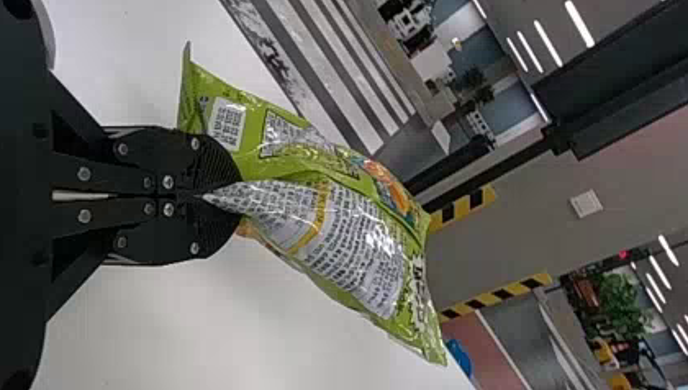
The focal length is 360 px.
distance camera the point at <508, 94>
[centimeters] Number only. 1272.1
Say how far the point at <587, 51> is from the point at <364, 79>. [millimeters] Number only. 3253
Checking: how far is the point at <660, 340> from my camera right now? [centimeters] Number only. 831.3
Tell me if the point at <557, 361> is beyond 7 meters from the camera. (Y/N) N
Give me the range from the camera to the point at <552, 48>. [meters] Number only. 6.979
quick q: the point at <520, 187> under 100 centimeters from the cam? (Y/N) N
